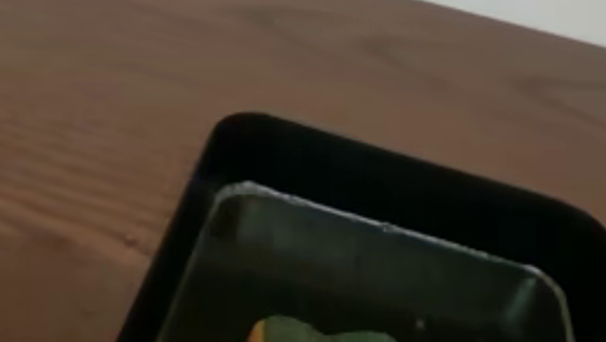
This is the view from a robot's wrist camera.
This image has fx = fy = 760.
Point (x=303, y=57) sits 489 millimeters from the camera.
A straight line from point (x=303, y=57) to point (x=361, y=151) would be 152 millimeters long.
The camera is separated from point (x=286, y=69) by 474 millimeters.
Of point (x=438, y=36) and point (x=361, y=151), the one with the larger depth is point (x=438, y=36).
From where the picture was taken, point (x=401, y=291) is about 343 millimeters away.
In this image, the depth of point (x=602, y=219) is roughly 430 millimeters.
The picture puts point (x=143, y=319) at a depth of 277 millimeters.
